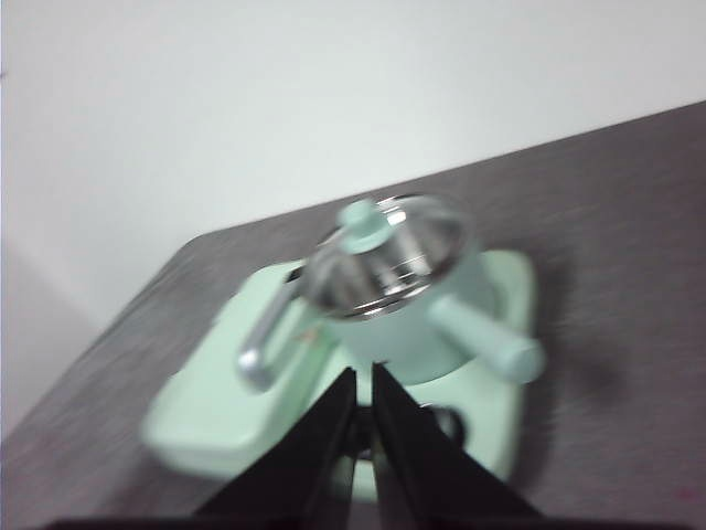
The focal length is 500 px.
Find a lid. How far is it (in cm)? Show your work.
Pixel: (393, 245)
Opposite edges: (313, 303), (448, 200)
Size in the image = √((448 - 313)² + (303 - 200)²) = 170 px
Actual size ≈ 14.6 cm
Distance = focal length · actual size / size in the image = 500 · 14.6 / 170 = 42.9 cm
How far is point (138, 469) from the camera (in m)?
0.58
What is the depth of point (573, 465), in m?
0.36
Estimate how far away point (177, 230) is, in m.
1.14
